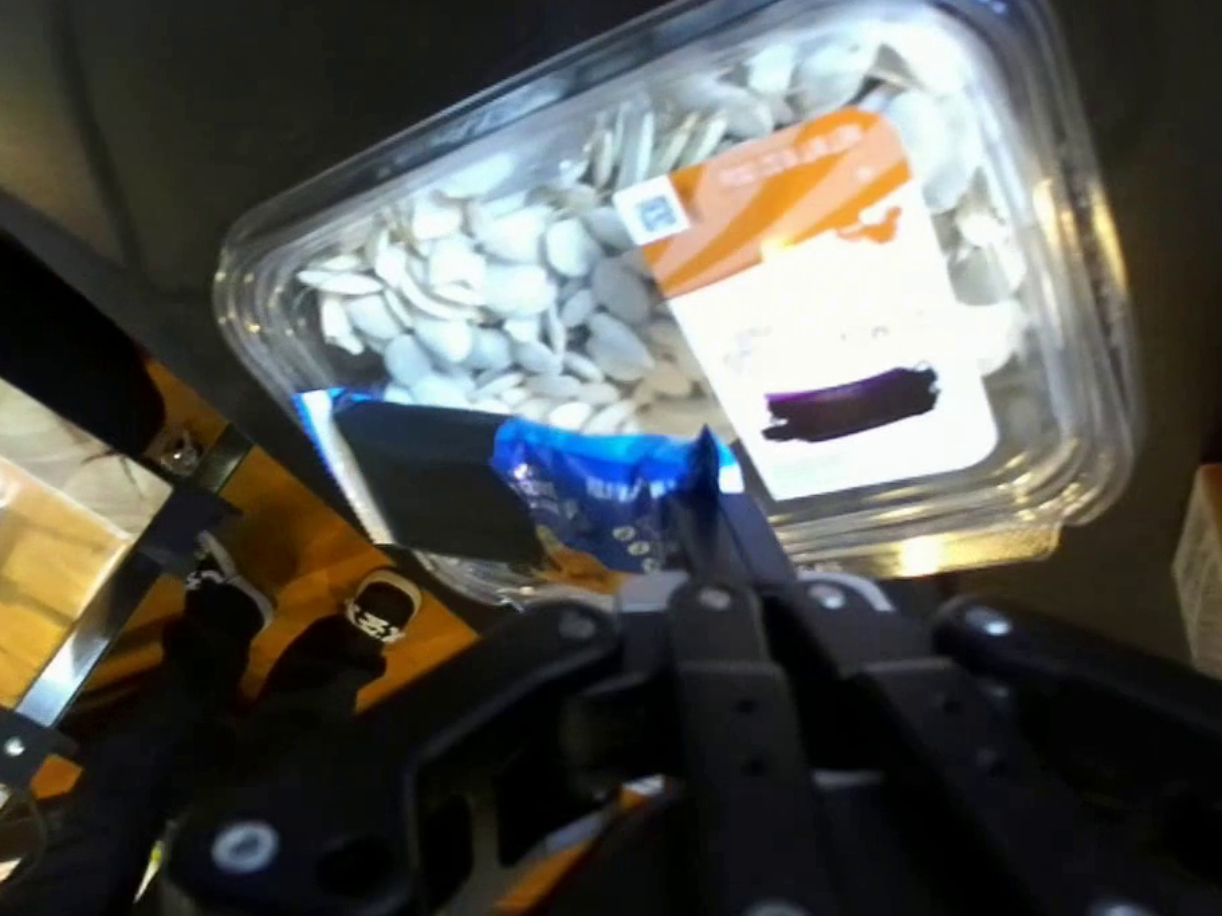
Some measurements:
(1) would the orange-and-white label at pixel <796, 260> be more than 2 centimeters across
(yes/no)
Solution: yes
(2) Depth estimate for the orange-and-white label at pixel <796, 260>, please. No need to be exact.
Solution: 18 centimeters
